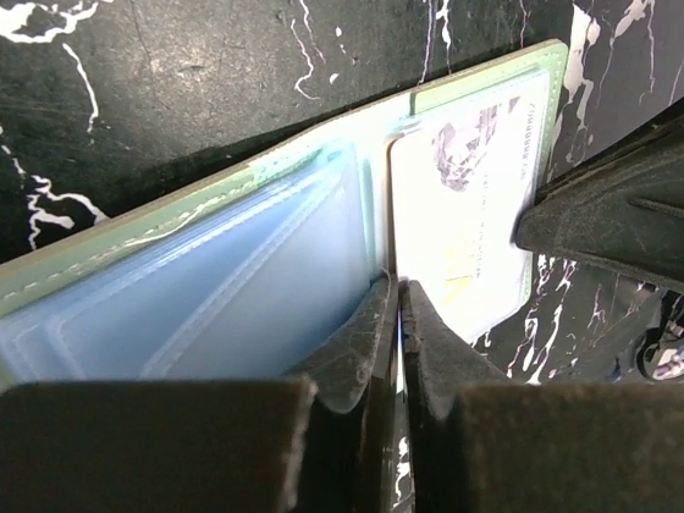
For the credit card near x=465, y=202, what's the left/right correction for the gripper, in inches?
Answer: 0.8in to the right, more or less.
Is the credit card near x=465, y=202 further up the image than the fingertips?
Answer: Yes.
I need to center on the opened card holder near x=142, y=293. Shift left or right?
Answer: Confirmed: left.
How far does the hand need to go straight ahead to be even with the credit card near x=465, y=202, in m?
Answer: 0.019m from the fingertips.
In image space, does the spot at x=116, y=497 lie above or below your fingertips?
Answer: In the image, the spot at x=116, y=497 is below the fingertips.
